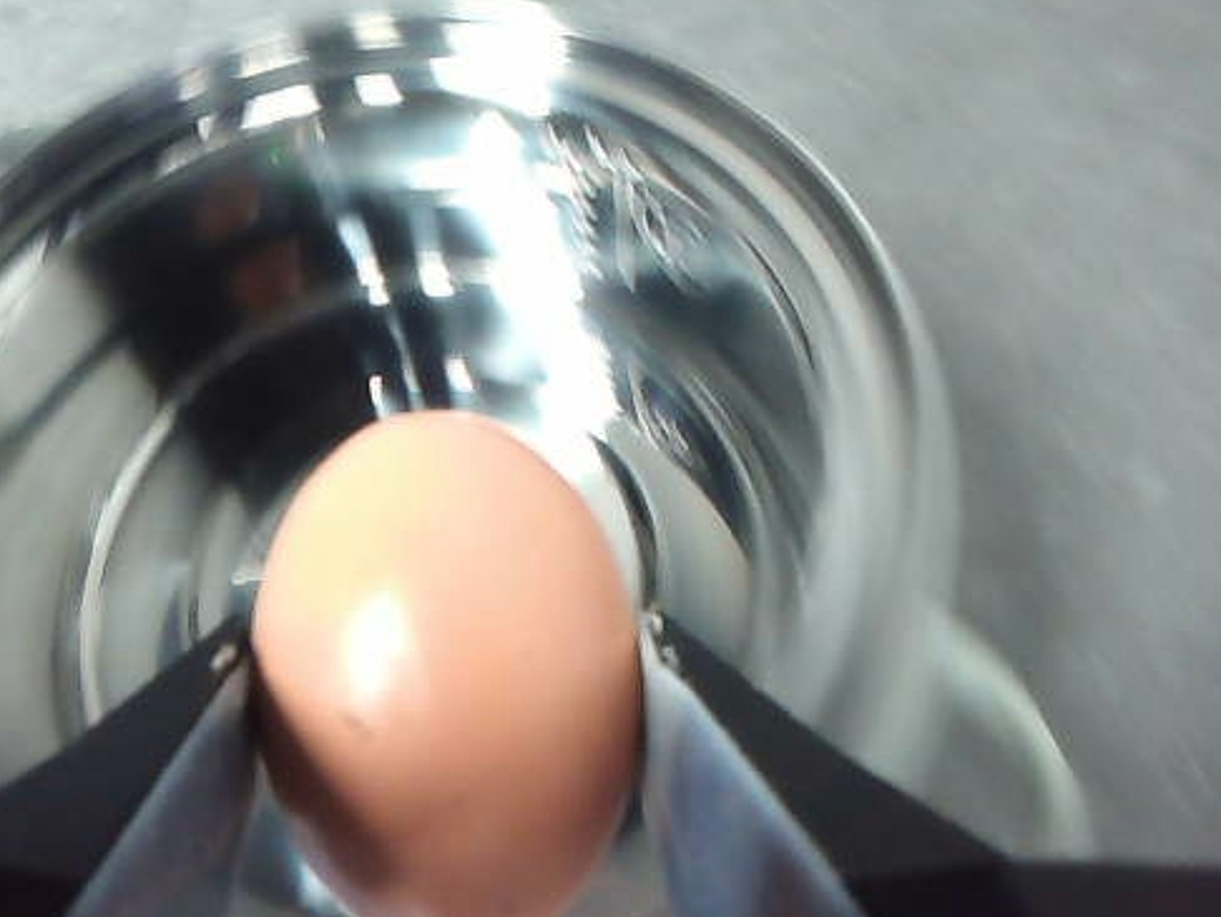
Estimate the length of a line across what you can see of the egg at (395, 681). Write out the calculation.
Physical size ≈ 4.0 cm
Opposite edges: (253, 691), (637, 665)
Apparent size = √((637 - 253)² + (691 - 665)²) = 385 px
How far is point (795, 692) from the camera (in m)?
0.204
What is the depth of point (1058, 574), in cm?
33.1
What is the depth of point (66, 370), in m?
0.310
